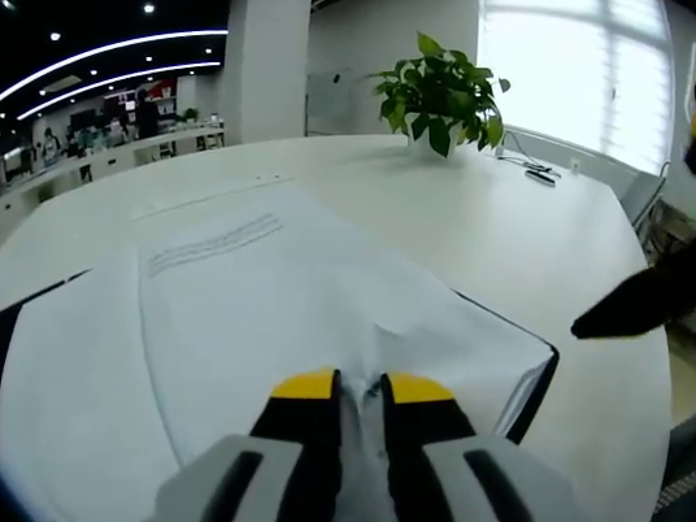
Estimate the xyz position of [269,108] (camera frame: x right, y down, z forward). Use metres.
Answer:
(-0.803, -1.506, 2.346)

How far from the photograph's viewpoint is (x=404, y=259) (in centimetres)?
21.4

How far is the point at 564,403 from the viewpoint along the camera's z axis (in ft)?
0.334

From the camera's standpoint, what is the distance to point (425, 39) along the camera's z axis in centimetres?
58.4

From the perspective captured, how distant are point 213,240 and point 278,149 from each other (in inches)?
24.12

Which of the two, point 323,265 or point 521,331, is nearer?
point 521,331

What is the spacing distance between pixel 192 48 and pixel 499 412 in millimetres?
7014

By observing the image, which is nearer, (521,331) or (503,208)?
(521,331)

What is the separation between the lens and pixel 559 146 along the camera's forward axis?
4.797 feet

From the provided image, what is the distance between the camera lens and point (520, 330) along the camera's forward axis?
0.141m

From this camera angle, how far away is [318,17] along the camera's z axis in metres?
2.680

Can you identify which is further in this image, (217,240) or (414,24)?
(414,24)

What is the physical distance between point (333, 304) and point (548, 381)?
14.1 centimetres

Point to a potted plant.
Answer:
(443,92)

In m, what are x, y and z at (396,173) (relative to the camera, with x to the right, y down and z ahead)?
(0.096, -0.174, 0.518)

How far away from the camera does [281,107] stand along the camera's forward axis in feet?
7.945

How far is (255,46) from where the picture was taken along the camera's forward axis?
6.194 feet

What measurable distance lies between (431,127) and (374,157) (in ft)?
0.541
